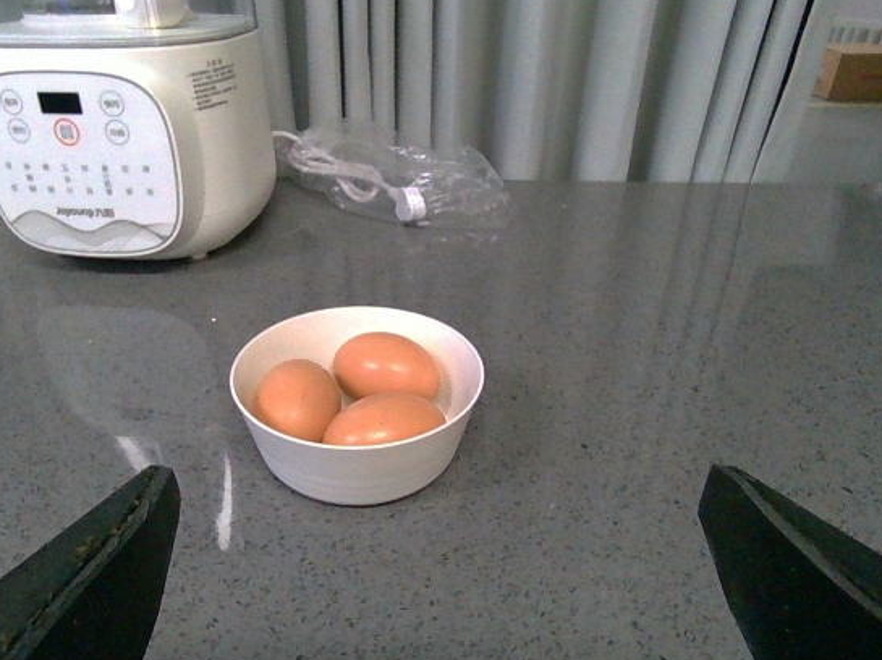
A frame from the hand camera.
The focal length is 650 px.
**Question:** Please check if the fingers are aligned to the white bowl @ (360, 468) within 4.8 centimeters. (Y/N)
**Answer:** N.

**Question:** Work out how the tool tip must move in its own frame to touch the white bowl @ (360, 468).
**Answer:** 1.5 centimeters left, 10.8 centimeters down, 12.6 centimeters forward.

